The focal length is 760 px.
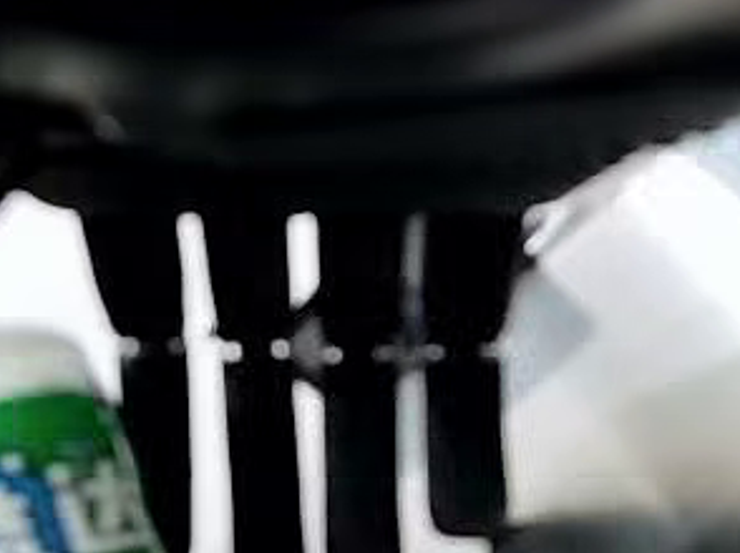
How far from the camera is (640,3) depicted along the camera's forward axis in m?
0.054

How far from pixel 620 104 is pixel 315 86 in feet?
0.076

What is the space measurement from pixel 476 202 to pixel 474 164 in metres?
0.011

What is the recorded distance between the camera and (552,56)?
0.183 ft

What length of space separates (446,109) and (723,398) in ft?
0.633

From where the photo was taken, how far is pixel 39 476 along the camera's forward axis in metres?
0.117

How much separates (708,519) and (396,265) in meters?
0.134

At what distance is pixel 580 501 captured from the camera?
0.209 metres

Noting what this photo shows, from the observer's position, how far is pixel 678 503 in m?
0.198

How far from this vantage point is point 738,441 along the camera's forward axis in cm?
20.7

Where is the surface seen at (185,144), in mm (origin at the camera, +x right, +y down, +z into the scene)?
(-16, -11, 69)

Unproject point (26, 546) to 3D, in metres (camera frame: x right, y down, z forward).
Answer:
(-0.053, 0.042, 0.111)

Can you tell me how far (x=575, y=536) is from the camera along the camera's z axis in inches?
7.86

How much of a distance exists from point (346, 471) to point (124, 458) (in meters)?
0.041

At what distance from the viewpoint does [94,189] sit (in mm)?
78

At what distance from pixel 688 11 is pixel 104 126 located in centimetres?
4.5

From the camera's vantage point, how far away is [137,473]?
0.125 meters

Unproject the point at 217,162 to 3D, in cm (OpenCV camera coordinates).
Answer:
(-1.4, -1.0, 7.2)
